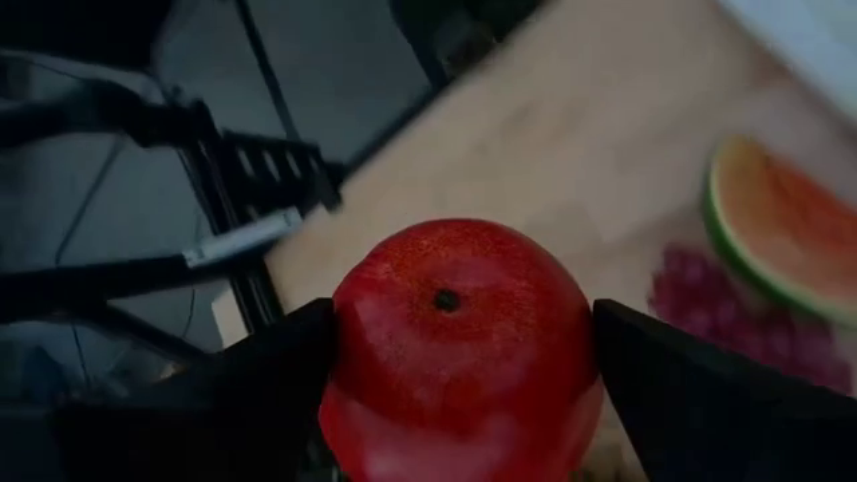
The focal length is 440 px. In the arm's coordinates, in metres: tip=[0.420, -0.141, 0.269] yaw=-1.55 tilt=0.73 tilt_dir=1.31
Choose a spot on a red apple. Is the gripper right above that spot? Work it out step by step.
Red apple: at (462, 402)
Where the gripper would land: (471, 320)
Gap right in the image ≈ 0.013 m (as if seen from straight overhead; perspective puts the point's pixel left of the landing spot)
Gap up in the image ≈ -0.009 m
Image right, in the arm's axes = (cos(yaw), sin(yaw)) = (cos(-1.55), sin(-1.55)) = (0.021, -1.000)
Image up, in the arm's axes = (-sin(yaw), cos(yaw)) = (1.000, 0.021)
Move = gap right × image right + gap up × image up = 0.013 × (0.021, -1.000) + (-0.009) × (1.000, 0.021) = (-0.009, -0.013) m
Goal = tip + move = (0.420, -0.141) + (-0.009, -0.013) = (0.411, -0.154) m
Distance to move = √((-0.009)² + (-0.013)²) = 0.016 m
Lined up (within 0.02 m)? 0.016 < 0.02, so yes
